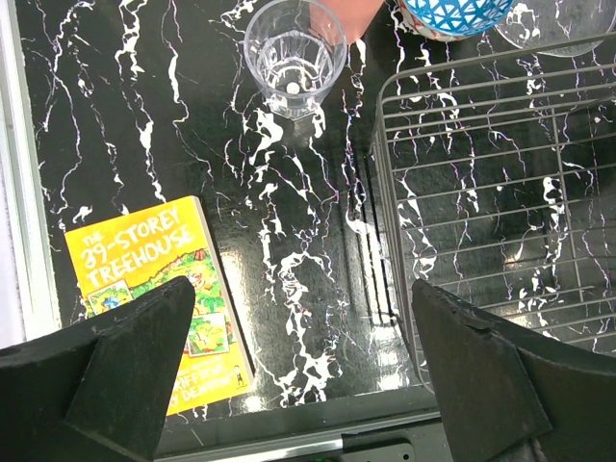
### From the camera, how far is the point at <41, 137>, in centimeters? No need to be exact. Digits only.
38

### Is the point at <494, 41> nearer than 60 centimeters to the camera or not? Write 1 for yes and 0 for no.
1

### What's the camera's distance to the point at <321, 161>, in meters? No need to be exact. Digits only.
0.39

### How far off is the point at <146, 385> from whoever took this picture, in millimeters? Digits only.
105

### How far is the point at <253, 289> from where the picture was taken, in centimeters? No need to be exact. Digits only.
39

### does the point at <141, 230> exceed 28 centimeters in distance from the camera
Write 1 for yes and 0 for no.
1

